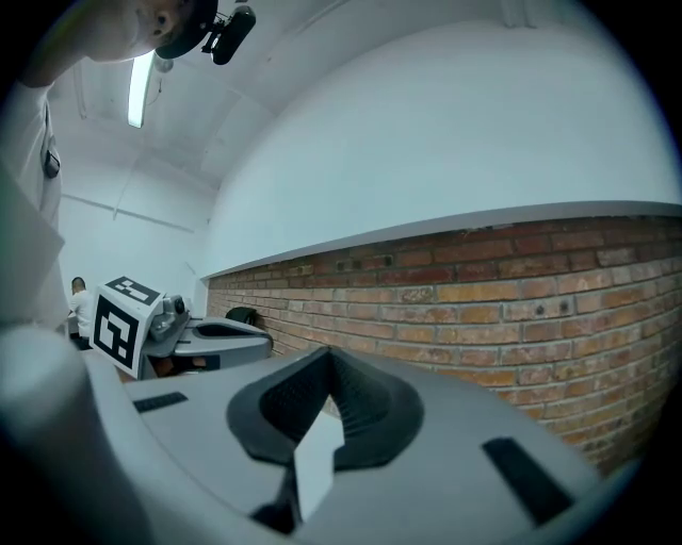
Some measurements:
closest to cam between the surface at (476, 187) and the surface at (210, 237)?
the surface at (476, 187)
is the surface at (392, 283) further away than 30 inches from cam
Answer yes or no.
no
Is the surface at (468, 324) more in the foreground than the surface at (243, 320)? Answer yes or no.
yes
